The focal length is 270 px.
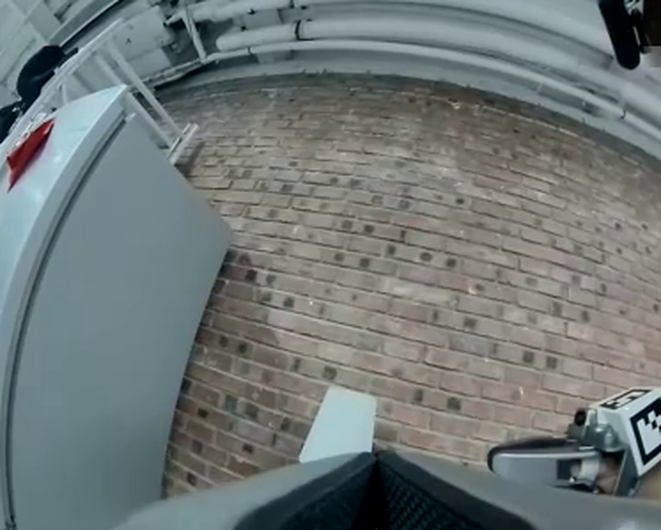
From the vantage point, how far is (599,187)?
79.9 cm

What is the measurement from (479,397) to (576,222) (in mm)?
753

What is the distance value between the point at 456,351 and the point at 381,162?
737 millimetres

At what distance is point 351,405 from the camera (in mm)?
508

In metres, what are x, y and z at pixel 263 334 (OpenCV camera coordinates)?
(-0.215, 0.210, 0.822)

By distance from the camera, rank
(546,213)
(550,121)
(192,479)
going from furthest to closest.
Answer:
(550,121), (546,213), (192,479)

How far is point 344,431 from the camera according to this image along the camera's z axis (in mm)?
479

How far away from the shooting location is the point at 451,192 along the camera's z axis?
2.936 ft

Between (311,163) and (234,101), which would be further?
(234,101)

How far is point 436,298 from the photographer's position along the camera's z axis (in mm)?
749

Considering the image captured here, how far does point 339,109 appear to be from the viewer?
1.199 metres

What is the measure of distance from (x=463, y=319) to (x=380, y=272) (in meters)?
0.293

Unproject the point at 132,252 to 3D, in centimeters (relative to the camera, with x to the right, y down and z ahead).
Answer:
(-44.5, -4.5, 56.0)

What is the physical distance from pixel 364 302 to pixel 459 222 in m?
0.421

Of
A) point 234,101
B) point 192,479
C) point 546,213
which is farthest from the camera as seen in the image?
point 234,101

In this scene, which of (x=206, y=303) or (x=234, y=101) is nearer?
(x=206, y=303)

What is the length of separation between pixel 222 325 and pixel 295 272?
0.300 m

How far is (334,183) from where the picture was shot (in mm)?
1006

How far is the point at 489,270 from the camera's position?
2.457ft

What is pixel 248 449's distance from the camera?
0.683 m

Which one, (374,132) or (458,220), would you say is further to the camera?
(374,132)

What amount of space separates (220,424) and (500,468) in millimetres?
824

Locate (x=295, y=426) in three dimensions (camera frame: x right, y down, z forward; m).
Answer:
(-0.117, 0.456, 0.685)
